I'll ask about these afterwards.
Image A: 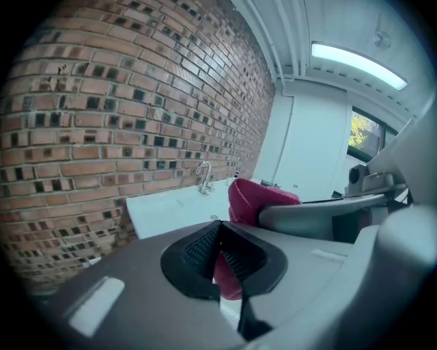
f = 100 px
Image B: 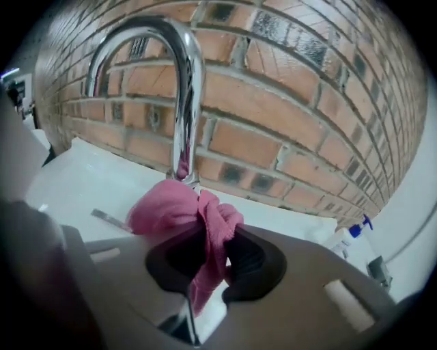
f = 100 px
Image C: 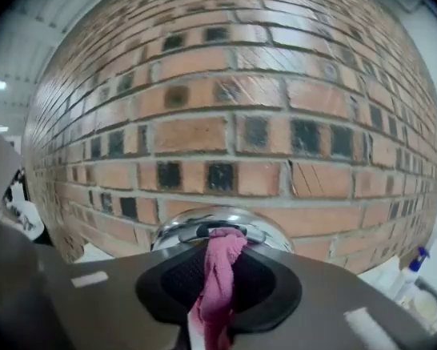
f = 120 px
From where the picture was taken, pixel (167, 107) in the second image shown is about 132 mm away.
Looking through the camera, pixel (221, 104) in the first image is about 646 mm away.
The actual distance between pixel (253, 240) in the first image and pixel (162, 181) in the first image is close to 581 mm.
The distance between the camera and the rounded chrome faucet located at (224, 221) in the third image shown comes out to 94 mm.
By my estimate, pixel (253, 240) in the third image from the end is 68 mm from the camera.
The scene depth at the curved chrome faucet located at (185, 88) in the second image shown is 61 mm.
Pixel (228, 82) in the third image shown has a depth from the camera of 144 mm.
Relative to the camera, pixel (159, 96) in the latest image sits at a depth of 161 mm.
